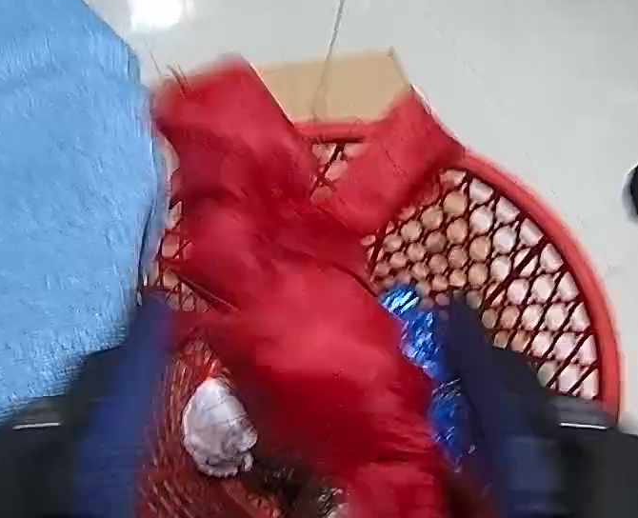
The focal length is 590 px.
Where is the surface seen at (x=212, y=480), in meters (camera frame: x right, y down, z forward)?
(-0.057, 0.126, 0.309)

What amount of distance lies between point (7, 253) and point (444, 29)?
1.128 m

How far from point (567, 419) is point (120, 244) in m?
0.176

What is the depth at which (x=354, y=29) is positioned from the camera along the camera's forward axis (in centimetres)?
112.3

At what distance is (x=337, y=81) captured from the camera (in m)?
0.471

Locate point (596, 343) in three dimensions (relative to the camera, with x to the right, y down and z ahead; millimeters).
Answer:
(127, 43, 249)

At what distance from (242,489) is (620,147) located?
100.3cm

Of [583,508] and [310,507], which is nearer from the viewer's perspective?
[583,508]

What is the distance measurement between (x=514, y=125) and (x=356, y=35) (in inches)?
14.44

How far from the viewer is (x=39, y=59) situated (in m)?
0.243

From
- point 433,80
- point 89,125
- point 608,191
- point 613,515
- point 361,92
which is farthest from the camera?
point 433,80

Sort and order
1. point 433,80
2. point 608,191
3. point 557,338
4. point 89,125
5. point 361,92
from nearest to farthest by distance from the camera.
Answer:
1. point 89,125
2. point 557,338
3. point 361,92
4. point 608,191
5. point 433,80

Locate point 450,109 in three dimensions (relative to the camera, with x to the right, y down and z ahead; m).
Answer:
(0.246, -0.272, 1.038)

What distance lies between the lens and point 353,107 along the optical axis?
461 millimetres

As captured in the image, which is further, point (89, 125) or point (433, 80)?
point (433, 80)

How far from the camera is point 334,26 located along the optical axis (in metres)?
1.128

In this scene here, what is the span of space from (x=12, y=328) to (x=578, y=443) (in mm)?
179

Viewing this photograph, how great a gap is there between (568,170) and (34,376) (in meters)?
0.994

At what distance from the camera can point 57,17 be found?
0.260m

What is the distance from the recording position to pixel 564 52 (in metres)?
1.133

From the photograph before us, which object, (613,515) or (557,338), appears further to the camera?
(557,338)

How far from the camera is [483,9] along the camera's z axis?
1.181m

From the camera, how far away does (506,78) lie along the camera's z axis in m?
1.086
